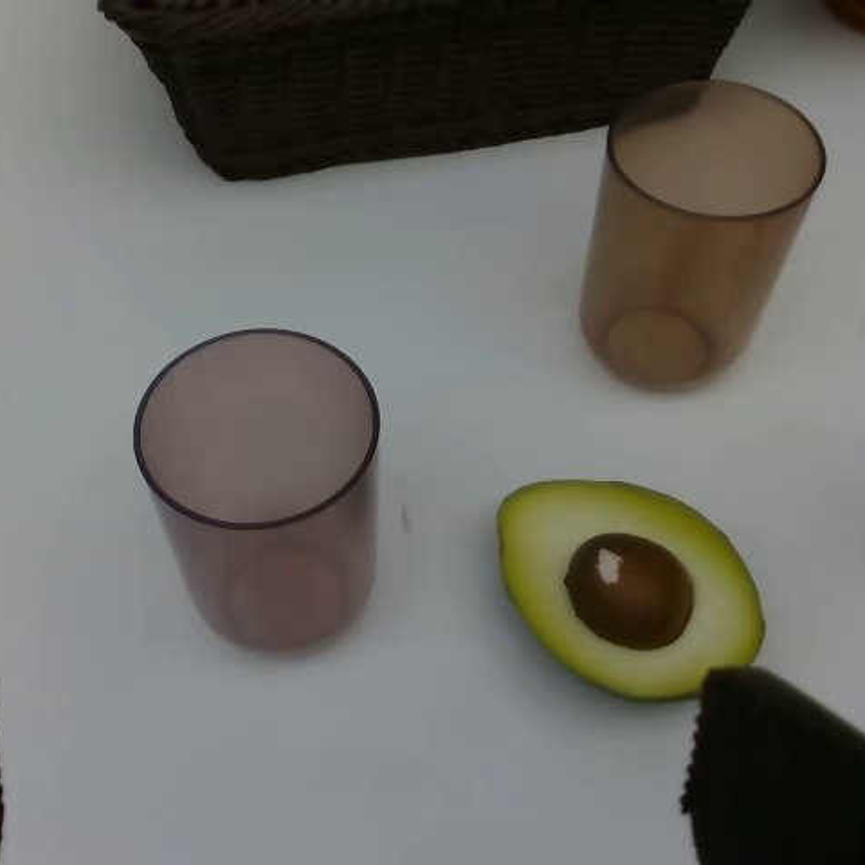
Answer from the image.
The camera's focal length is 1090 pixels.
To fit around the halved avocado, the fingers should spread 0.08 meters.
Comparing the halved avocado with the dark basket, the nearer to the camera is the halved avocado.
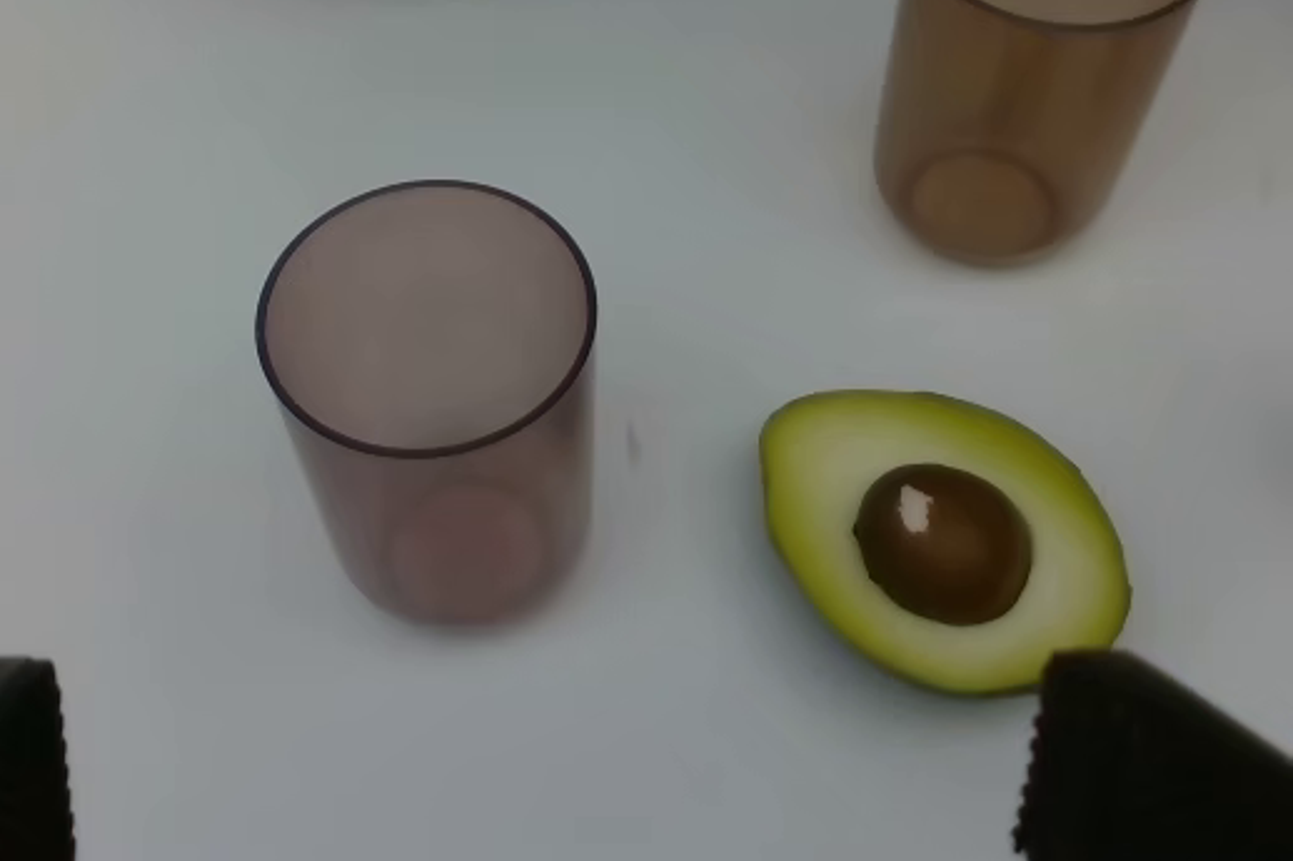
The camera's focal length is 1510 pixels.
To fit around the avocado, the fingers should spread 0.08 meters.
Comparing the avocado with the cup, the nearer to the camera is the avocado.
